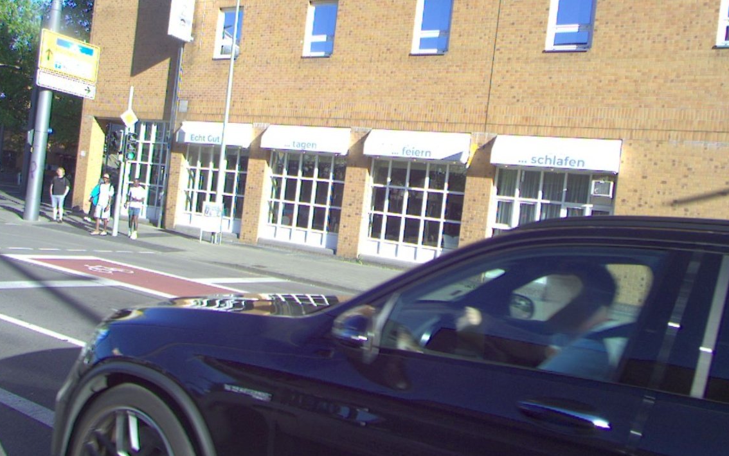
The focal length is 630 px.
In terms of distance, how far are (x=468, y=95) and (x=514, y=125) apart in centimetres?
157

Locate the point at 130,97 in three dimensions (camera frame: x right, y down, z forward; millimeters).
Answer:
(-9218, -4950, 24447)

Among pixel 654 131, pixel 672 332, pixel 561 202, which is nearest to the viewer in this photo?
pixel 672 332

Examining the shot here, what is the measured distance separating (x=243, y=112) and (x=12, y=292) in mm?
14189

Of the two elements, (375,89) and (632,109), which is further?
(375,89)

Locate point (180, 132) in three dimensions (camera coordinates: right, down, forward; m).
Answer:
(-6.66, -3.33, 22.51)

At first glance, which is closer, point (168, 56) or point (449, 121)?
point (449, 121)

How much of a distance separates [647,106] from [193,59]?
49.9ft

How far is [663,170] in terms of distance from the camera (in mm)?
15421

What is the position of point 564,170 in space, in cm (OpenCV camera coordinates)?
(501, -140, 1622)

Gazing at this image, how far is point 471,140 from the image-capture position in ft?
57.9

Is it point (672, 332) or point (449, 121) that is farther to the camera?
point (449, 121)

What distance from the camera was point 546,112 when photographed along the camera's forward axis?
1678 centimetres

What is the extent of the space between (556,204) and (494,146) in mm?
2142

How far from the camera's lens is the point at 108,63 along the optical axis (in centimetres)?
2516

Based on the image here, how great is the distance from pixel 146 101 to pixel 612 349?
23.5m

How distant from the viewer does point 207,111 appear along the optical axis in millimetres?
22360

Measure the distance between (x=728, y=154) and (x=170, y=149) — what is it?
689 inches

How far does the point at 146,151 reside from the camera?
90.8 ft

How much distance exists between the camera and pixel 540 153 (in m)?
16.4

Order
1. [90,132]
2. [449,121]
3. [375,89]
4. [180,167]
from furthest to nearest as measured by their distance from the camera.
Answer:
1. [90,132]
2. [180,167]
3. [375,89]
4. [449,121]

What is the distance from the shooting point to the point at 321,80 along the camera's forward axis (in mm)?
20066

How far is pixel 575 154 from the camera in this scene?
16.1 metres
